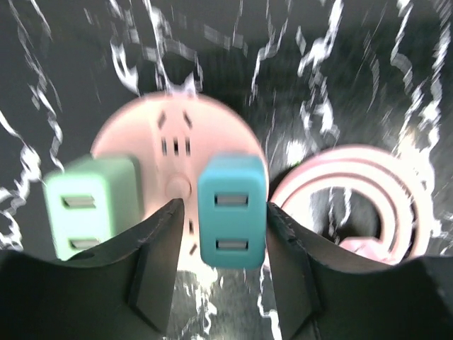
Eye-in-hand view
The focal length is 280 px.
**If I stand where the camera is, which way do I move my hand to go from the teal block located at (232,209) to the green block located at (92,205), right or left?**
Left

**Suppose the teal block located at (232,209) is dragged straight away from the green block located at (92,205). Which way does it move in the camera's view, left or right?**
Right

